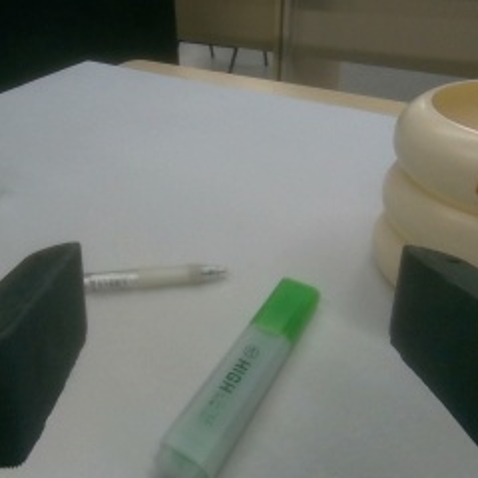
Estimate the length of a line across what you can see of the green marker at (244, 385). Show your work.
Physical size ≈ 2.3 cm
Edges: (217, 369), (261, 396)
Size in pixels = √((261 − 217)² + (396 − 369)²) = 52 px
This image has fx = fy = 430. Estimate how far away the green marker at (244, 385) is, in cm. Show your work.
Depth = focal length × physical size ÷ size in pixels = 430 × 2.3 ÷ 52 = 19.0 cm
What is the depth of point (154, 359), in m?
0.222
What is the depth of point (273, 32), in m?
1.826
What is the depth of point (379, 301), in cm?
24.1
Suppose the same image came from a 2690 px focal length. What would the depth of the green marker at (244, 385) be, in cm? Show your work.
Depth = focal length × physical size ÷ size in pixels = 2690 × 2.3 ÷ 52 = 119.0 cm
